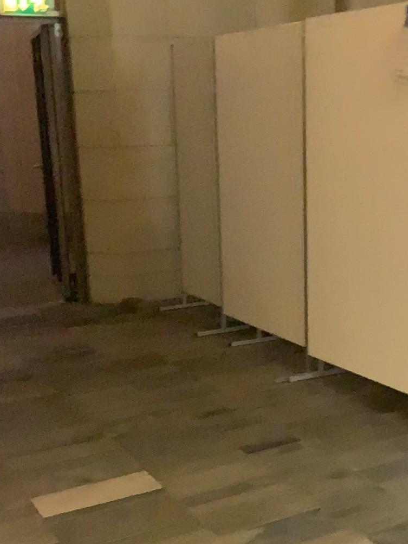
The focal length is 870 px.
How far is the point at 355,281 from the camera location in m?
4.41

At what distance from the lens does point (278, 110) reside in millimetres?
5000

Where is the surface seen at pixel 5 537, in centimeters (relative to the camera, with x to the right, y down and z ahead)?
(-72, 96, 314)

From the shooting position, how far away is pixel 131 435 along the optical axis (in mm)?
4053

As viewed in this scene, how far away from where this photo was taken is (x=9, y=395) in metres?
4.71

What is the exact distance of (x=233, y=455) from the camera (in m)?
3.77

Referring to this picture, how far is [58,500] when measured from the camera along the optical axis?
11.2ft

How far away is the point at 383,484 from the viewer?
11.2 ft

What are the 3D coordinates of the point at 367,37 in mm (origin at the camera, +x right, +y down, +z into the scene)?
(768, -1098, 4105)

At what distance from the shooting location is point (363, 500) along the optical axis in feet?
10.8

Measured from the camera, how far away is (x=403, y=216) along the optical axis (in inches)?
157
